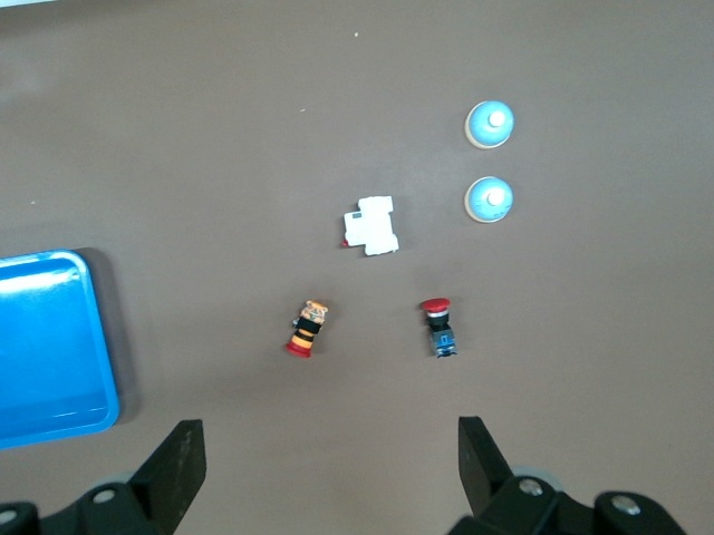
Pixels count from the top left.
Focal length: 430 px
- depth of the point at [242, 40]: 59.5 centimeters
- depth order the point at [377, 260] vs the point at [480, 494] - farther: The point at [377, 260]
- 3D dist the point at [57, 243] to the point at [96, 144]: 15.3 centimeters
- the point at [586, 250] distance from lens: 62.7 centimeters
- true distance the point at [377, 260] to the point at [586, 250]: 30.5 centimeters
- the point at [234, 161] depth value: 60.8 centimeters
